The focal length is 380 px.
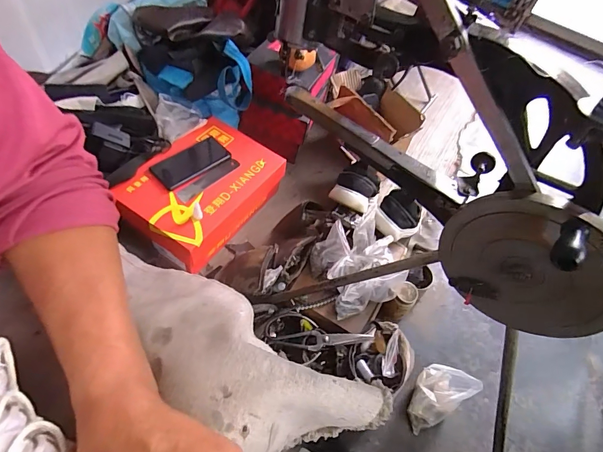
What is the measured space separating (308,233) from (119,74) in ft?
1.786

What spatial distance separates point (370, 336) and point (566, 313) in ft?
1.188

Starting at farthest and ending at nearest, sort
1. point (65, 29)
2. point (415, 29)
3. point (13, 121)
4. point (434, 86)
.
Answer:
point (434, 86) → point (65, 29) → point (415, 29) → point (13, 121)

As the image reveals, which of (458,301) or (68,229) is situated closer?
(68,229)

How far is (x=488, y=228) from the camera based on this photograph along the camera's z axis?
37.5 cm

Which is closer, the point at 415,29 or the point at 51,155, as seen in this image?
the point at 51,155

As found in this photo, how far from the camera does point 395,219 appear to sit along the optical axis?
2.498 ft

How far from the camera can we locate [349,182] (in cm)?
76.8

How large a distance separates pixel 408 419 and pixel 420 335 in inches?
6.39

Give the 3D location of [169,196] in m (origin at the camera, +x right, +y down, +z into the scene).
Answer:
(-0.254, -0.057, 0.725)

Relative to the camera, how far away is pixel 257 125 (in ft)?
2.983

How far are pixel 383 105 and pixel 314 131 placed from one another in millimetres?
208

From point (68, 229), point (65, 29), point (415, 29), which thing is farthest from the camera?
point (65, 29)

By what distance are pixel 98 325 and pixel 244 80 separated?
0.686 m

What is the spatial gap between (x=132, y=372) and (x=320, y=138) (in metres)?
0.875

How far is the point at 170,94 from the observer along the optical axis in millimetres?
827

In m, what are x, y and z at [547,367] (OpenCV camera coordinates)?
(0.495, 0.285, 0.760)

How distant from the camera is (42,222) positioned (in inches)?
10.71

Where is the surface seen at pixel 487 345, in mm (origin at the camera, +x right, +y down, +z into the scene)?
(378, 243, 768)

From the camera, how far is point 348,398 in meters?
0.316

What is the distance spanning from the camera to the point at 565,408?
0.724m

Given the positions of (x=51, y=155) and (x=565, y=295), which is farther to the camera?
(x=565, y=295)

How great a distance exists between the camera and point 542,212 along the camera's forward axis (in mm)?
328
